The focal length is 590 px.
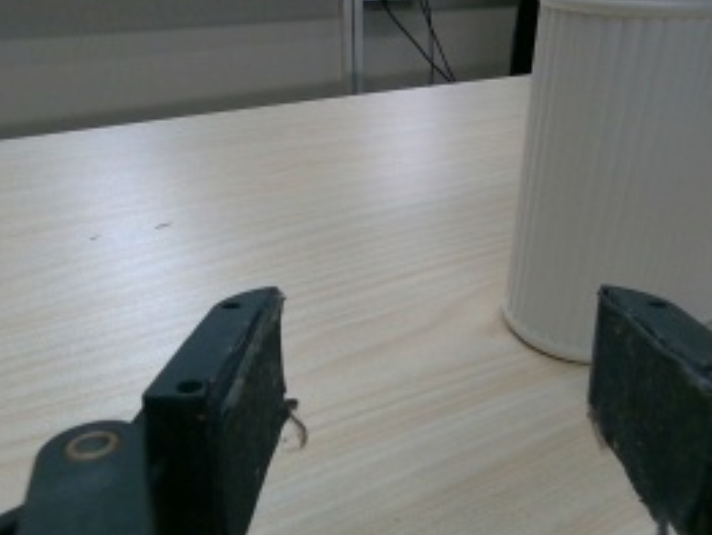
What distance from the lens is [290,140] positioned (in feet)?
1.405

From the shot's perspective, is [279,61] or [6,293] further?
[279,61]

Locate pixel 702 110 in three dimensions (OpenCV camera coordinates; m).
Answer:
(0.097, -0.044, 0.161)

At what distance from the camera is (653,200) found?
0.172 m

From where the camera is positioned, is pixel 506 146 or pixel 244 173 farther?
pixel 506 146

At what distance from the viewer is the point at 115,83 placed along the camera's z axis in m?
1.470

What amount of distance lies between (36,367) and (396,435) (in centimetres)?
13.0

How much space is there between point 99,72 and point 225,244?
1.348 m

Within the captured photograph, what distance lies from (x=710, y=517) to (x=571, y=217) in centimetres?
12.4

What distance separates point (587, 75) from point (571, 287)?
6.7cm

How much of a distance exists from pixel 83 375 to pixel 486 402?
0.137 metres

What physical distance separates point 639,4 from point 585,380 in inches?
4.56

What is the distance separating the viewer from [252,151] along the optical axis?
41.0 centimetres

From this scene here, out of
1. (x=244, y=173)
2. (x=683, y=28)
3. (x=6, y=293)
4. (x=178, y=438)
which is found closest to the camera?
(x=178, y=438)

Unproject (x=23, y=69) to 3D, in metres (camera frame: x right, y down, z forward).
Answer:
(-0.740, -0.441, 1.377)

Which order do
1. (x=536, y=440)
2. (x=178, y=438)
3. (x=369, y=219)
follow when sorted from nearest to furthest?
(x=178, y=438) < (x=536, y=440) < (x=369, y=219)

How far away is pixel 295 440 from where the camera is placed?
17.7cm

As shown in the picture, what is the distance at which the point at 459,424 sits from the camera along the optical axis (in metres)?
0.181

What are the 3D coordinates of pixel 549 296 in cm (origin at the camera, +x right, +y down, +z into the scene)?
(6.6, 1.0, 19.7)

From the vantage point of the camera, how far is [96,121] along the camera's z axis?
1.490 m

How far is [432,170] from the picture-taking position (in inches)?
14.61

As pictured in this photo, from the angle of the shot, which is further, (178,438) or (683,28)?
(683,28)

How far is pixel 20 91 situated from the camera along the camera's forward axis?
1.395 meters
